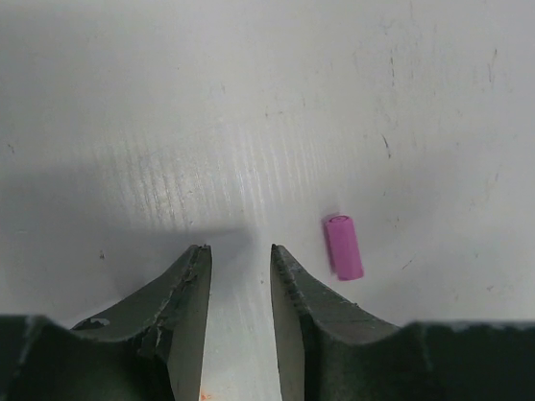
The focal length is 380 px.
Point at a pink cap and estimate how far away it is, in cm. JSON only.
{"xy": [345, 253], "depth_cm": 18.1}
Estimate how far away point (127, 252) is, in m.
0.138
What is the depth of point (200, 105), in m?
0.145
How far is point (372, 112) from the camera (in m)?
0.186
